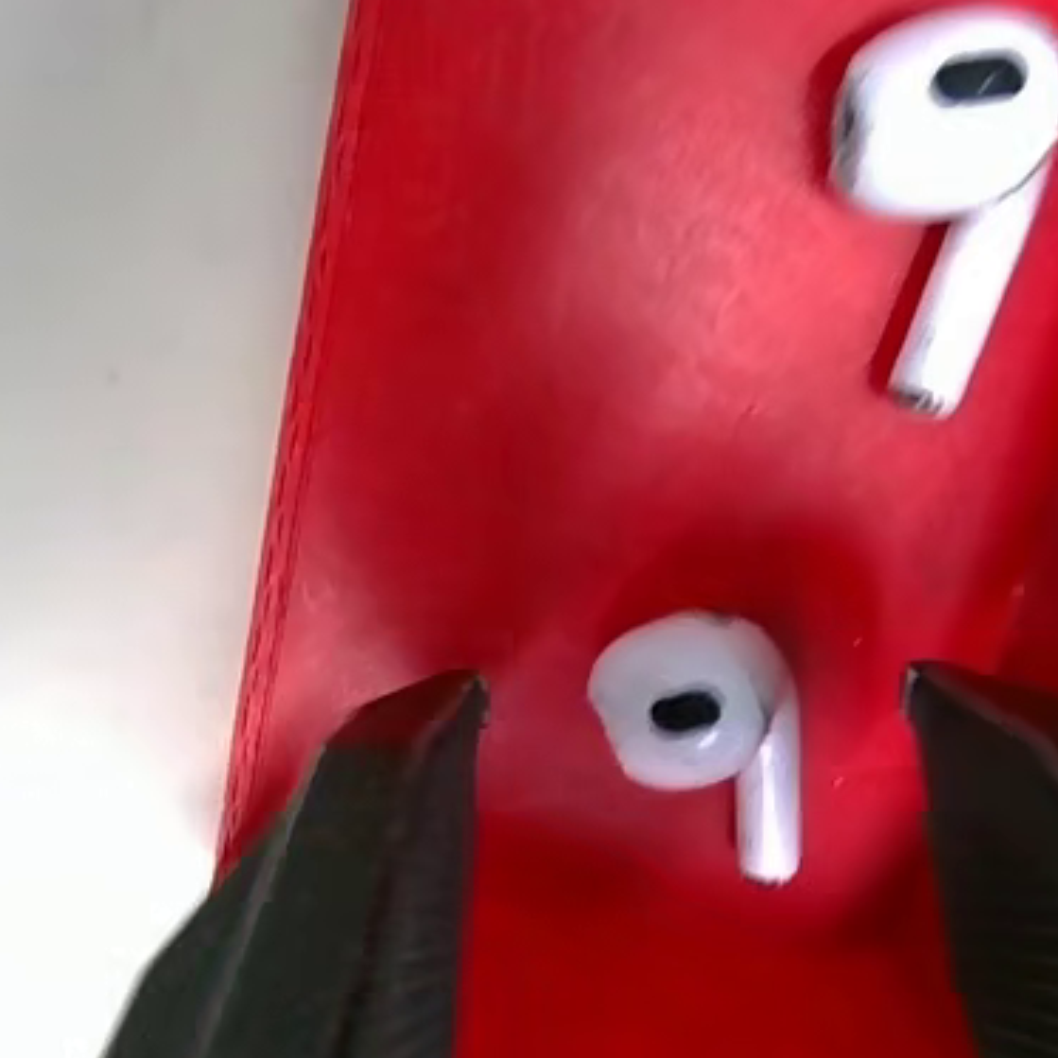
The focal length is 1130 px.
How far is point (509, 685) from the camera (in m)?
0.11
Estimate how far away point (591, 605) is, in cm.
10.7
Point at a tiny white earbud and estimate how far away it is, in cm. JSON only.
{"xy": [690, 690], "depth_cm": 10.4}
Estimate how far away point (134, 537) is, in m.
0.10
